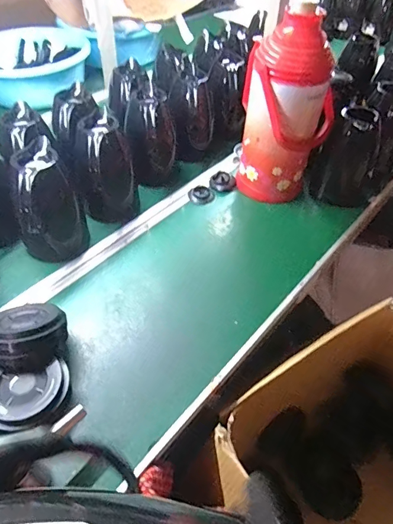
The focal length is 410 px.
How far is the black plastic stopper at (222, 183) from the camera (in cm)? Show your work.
Edges: (209, 182), (235, 182)
Actual size: about 6.3 cm
Size in pixels = 235 - 209 = 26 px
Distance from the camera = focal length * actual size / size in pixels = 410 * 6.3 / 26 = 99.3 cm
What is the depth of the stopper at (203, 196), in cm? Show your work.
Edges: (188, 195), (214, 195)
Actual size: about 6.2 cm
Size in pixels = 214 - 188 = 26 px
Distance from the camera = focal length * actual size / size in pixels = 410 * 6.2 / 26 = 97.8 cm
